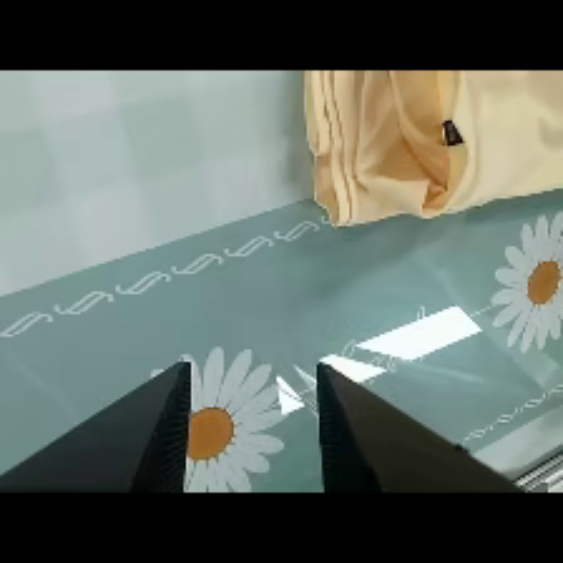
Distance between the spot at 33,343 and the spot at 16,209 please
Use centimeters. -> 7.3 centimeters.
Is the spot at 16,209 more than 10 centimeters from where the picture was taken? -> Yes.
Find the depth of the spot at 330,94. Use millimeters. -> 352 millimeters.
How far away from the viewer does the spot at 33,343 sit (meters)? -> 0.326 meters.
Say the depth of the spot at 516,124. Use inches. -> 14.5 inches.
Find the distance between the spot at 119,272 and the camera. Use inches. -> 13.3 inches.
